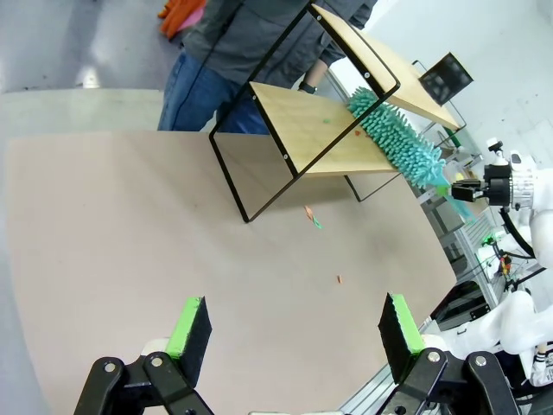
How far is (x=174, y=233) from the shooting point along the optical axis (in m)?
0.493

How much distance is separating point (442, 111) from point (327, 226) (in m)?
0.378

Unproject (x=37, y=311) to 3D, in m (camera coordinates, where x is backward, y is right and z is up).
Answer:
(-0.307, -0.321, -0.115)

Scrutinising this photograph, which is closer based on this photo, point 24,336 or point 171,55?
point 24,336

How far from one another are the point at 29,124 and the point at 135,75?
0.835 metres

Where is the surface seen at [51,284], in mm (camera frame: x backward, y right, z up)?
(-336, -314, -82)

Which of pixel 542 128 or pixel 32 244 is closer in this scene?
pixel 32 244

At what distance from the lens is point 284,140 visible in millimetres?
495

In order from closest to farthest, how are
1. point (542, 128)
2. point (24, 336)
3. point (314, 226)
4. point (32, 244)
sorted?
point (24, 336) → point (32, 244) → point (314, 226) → point (542, 128)

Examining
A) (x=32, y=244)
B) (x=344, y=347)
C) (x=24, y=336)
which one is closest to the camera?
(x=24, y=336)

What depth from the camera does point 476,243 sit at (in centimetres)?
205.8

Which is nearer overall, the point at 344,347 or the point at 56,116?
the point at 344,347

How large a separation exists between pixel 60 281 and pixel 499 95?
14.741ft

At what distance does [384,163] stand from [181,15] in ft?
6.904

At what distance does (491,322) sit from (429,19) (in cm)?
294.7

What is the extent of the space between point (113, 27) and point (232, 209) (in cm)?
233.3

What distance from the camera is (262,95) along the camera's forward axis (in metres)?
0.521

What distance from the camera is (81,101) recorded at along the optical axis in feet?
4.712

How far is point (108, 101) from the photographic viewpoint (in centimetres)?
155.3

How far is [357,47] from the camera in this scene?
376mm

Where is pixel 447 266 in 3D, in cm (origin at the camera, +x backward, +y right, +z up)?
(-105.5, 61.7, -16.0)

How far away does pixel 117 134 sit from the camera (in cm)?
51.7

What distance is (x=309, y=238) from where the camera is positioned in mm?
681
